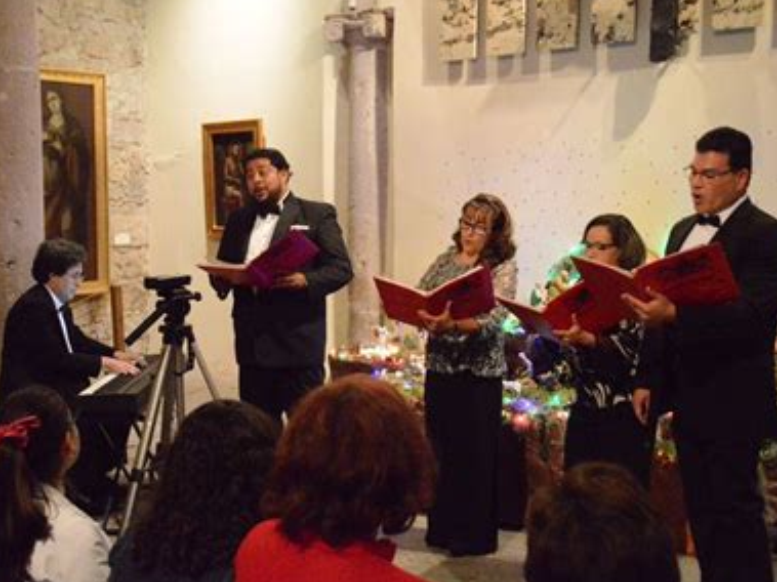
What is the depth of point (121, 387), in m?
4.441
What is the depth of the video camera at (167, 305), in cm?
433.6
